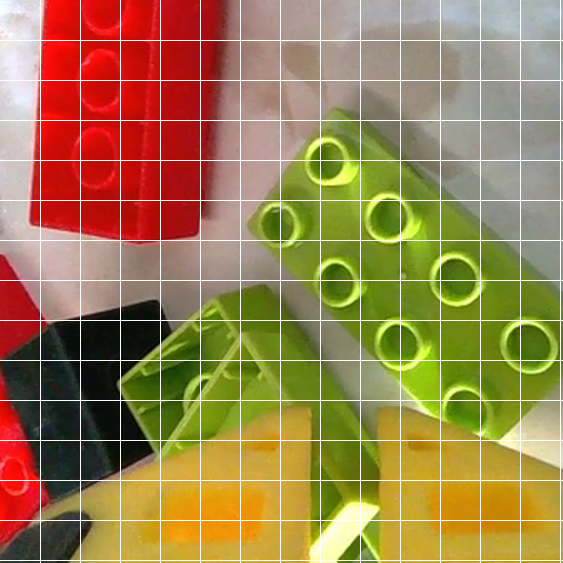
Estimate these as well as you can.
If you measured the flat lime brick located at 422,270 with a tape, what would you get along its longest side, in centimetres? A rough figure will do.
6
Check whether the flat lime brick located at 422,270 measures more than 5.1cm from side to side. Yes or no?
no
